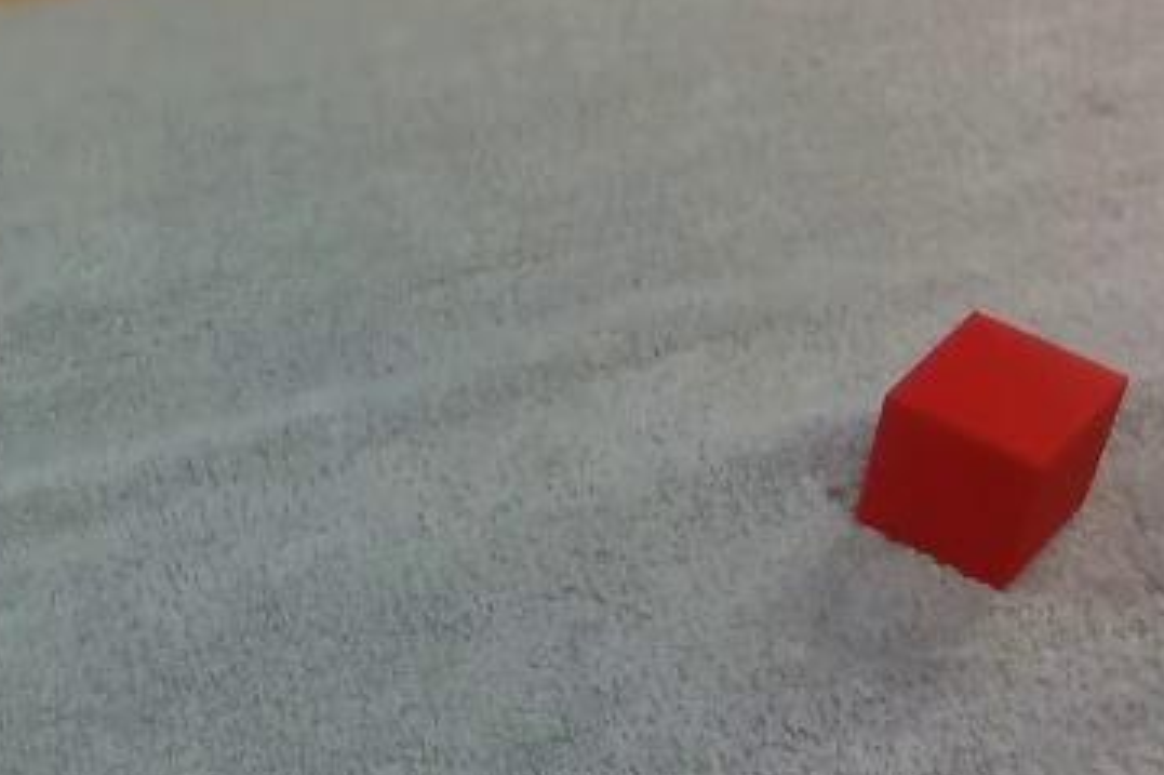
Can the hand, opened 10 cm, get around the red cube?

Yep

